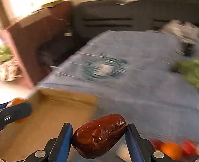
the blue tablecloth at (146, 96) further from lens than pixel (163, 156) Yes.
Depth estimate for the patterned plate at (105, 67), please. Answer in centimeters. Approximately 48.8 cm.
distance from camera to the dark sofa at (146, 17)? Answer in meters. Looks like 1.190 m.
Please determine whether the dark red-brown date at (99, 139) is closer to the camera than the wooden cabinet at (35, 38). Yes.
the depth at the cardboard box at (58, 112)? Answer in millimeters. The depth is 354 mm.
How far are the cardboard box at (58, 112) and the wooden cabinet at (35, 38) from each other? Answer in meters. 1.383 m
